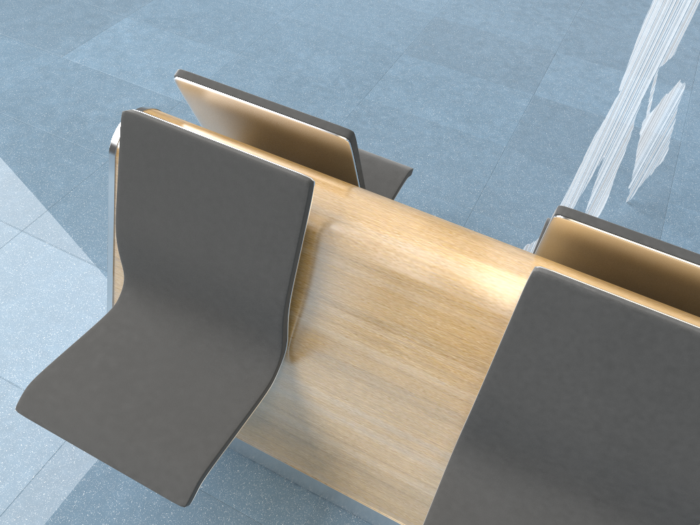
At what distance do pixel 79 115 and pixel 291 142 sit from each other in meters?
1.72

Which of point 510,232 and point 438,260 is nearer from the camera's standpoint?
point 438,260

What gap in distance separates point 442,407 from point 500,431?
0.51 ft

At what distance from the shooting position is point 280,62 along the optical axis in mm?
3179

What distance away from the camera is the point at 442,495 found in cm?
136

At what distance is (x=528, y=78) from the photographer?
3.22 meters

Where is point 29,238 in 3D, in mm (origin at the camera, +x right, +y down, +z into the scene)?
(-1205, -89, 2282)

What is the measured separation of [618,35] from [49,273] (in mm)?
3332

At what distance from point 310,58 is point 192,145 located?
2.07 meters

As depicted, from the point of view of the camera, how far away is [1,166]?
8.30ft

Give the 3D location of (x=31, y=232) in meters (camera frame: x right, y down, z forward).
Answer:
(-1.21, -0.12, 2.30)

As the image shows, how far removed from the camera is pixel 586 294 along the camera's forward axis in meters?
1.11

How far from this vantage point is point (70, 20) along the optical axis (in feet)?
10.9

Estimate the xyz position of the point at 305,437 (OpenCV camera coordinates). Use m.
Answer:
(-0.12, 0.48, 1.65)

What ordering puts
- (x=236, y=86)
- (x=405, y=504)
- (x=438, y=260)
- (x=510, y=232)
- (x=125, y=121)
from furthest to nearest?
(x=236, y=86) > (x=510, y=232) > (x=405, y=504) > (x=125, y=121) > (x=438, y=260)

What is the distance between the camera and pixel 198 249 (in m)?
1.44

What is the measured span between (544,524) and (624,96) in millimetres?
1320

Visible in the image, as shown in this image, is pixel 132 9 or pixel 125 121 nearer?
pixel 125 121

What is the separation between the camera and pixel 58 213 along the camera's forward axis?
2.38m

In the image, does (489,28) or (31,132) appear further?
(489,28)

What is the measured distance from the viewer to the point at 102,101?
2.86 meters

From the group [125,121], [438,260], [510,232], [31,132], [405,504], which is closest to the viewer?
[438,260]

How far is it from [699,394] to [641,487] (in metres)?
0.25
